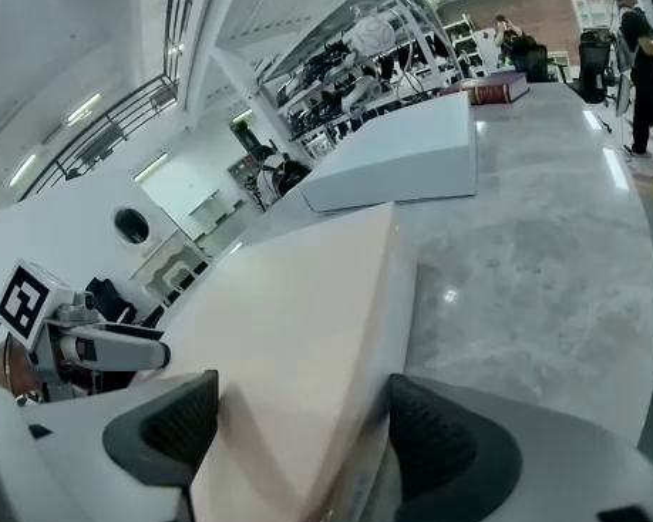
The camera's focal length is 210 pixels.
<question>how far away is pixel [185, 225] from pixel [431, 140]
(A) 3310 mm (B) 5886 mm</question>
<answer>B</answer>
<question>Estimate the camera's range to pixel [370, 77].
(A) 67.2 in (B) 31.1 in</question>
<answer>A</answer>
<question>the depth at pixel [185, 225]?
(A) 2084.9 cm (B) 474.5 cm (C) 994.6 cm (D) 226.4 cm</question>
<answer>B</answer>
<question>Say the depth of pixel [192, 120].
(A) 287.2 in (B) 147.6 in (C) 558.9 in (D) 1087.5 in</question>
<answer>B</answer>
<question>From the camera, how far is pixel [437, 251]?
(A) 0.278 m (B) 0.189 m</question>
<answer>B</answer>
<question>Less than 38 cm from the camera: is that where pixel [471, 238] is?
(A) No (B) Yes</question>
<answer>B</answer>
